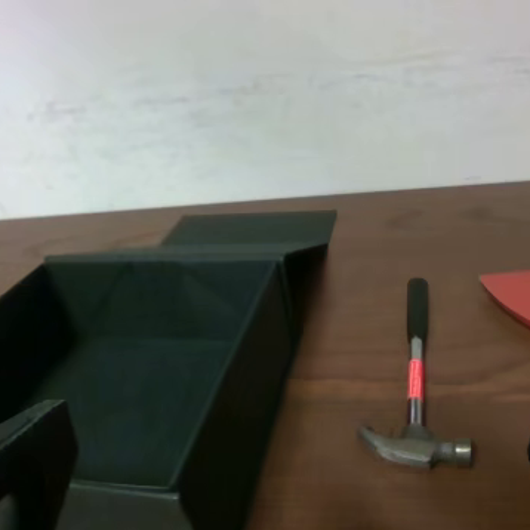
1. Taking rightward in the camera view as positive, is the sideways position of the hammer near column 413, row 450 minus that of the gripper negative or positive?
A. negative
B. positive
B. positive
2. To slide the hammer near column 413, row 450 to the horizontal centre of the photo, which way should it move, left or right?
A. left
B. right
A. left
